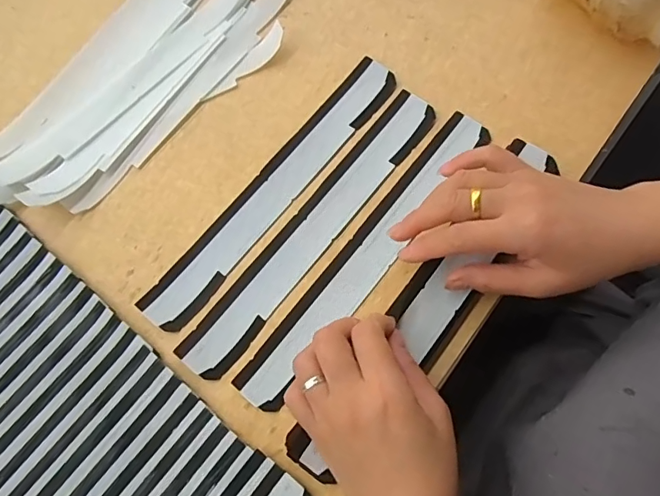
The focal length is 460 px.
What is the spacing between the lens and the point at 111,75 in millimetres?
374

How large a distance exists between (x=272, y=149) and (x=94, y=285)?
0.541ft

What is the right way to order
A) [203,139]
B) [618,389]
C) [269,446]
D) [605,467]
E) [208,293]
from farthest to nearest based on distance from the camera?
[203,139] > [208,293] > [269,446] > [618,389] > [605,467]

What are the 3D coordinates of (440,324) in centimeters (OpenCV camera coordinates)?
(7.1, 4.9, 29.8)

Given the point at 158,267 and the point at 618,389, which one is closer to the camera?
the point at 618,389

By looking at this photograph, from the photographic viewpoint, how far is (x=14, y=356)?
0.324m

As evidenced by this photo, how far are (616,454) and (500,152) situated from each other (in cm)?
17.6

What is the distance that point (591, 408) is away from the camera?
222mm

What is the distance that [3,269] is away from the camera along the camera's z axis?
34.1cm

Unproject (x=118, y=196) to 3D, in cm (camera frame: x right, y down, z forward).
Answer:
(-16.2, -4.0, 35.3)

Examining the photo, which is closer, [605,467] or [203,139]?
[605,467]

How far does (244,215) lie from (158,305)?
8.8cm

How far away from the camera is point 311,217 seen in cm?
34.3

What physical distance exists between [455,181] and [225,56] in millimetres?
223

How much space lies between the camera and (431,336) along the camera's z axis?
29.5 centimetres

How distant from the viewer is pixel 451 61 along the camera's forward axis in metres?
0.372

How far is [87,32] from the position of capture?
15.36 inches

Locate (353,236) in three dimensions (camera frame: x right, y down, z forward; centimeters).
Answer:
(1.7, -0.9, 33.8)

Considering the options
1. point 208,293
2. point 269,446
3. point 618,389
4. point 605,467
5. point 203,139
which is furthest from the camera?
point 203,139

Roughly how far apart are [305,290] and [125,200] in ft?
0.508

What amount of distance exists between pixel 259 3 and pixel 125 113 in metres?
0.145

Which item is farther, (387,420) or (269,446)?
(269,446)

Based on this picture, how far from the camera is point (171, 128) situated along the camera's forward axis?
365mm
